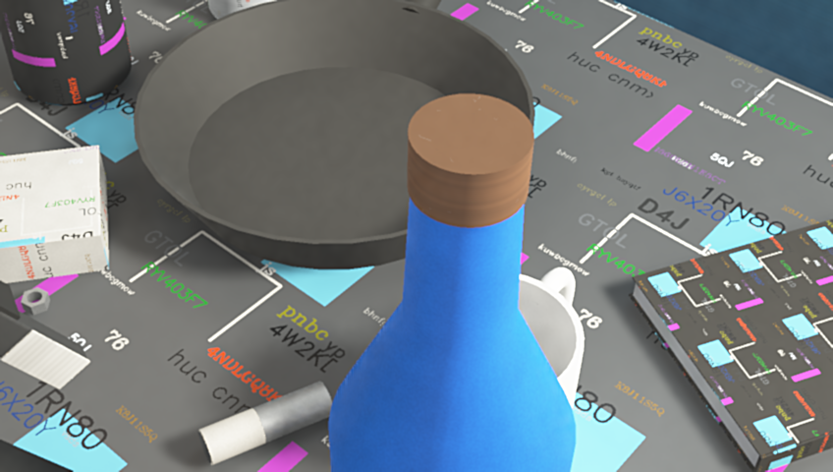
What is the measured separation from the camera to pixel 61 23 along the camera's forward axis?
2.329 ft

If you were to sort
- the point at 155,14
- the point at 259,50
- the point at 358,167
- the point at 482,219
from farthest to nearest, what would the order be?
the point at 155,14, the point at 259,50, the point at 358,167, the point at 482,219

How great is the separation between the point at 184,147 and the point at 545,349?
282 mm

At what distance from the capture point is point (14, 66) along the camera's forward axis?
2.444 feet

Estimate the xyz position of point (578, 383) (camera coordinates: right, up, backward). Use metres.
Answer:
(0.084, -0.077, -0.601)

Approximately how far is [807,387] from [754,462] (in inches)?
1.99

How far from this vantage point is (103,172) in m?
0.697

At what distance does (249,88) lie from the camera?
0.769 metres

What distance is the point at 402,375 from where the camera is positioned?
12.43 inches

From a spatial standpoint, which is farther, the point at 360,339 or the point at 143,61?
the point at 143,61

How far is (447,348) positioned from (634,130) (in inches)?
18.76

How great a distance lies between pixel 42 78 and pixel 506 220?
537 mm

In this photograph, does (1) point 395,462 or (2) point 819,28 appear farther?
(2) point 819,28

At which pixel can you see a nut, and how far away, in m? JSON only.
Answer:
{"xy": [32, 297], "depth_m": 0.634}

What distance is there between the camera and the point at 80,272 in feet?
2.134

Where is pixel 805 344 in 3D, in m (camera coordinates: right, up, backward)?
(0.204, -0.057, -0.603)

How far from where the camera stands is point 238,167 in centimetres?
71.2

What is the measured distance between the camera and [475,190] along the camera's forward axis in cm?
26.6
